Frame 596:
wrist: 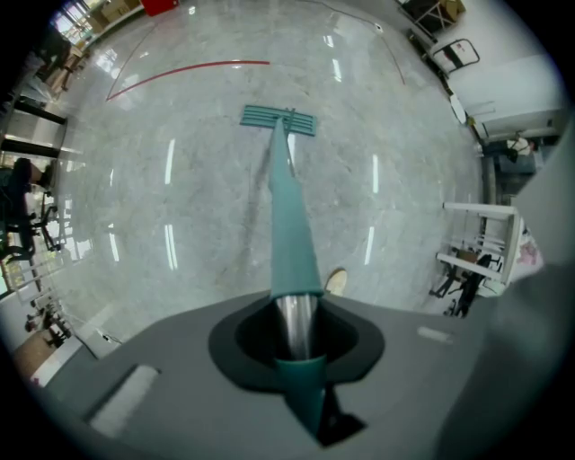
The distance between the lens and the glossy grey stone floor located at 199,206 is 500 mm.
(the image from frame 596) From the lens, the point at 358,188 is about 618 mm away.
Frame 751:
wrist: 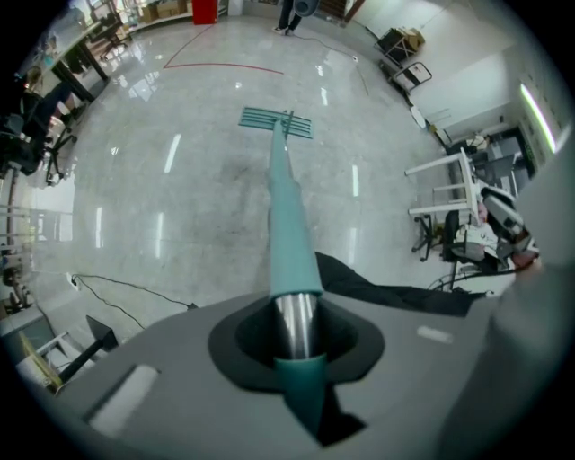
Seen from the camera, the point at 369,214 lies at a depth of 1024 mm.
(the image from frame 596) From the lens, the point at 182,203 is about 482 mm away.
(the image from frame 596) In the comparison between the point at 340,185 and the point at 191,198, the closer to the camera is the point at 191,198.
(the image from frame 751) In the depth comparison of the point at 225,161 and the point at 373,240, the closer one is the point at 225,161.
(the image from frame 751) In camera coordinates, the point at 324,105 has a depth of 910 mm.
